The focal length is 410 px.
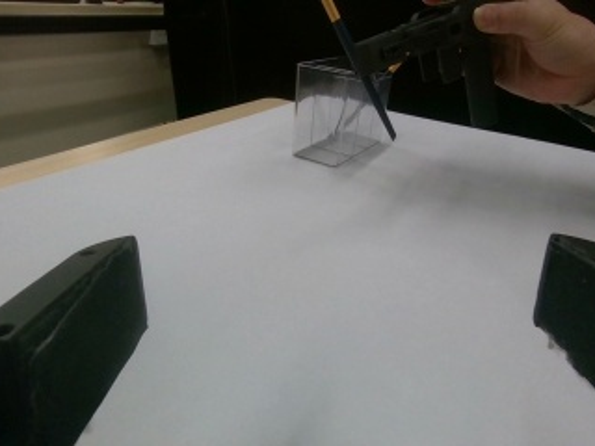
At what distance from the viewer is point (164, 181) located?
38.5 cm

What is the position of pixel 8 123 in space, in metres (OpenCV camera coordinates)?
(-0.955, -0.329, 1.329)

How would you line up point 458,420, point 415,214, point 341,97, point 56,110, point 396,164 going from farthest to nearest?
point 56,110, point 396,164, point 341,97, point 415,214, point 458,420

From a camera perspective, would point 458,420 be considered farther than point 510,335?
No

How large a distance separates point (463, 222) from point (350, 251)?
0.121m

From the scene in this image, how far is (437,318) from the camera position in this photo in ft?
0.800

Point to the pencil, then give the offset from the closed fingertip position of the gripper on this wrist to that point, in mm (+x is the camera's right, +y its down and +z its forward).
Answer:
(361, 71), offset (39, -125, 198)

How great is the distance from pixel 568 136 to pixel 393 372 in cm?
87.0

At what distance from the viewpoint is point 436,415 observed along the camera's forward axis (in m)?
0.186

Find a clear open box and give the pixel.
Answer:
[343,112]

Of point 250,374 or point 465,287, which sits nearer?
point 250,374

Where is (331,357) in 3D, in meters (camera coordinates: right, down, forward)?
(0.018, 0.071, 0.212)

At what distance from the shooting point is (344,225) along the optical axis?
33.5 centimetres

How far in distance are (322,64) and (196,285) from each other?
31.0cm

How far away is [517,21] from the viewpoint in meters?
0.294

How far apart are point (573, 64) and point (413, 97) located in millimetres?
788

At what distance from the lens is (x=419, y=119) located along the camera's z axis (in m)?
0.640

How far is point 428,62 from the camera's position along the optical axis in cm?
35.8

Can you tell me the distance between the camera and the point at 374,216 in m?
0.351
